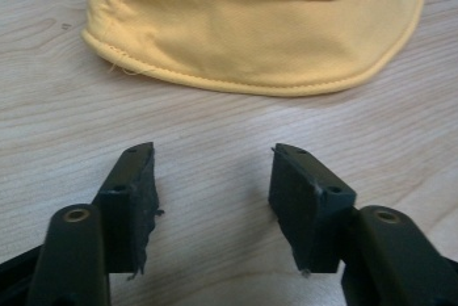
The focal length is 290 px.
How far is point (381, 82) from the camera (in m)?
0.136
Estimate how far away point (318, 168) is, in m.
0.078
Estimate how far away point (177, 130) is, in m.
0.124
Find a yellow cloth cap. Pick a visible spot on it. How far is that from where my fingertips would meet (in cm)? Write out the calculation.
Where the fingertips would meet: pixel (213, 162), depth: about 11.2 cm
Yellow cloth cap: pixel (281, 47), depth: about 11.6 cm
Ahead = object depth - fingertip depth = 11.6 - 11.2 = 0.4 cm
Right of the fingertips: about 2.8 cm
Down from the fingertips: about -4.7 cm
Straight-line distance = sqrt(ahead^2 + right^2 + down^2) = sqrt(0.4^2 + 2.8^2 + (-4.7)^2) = 5.5 cm
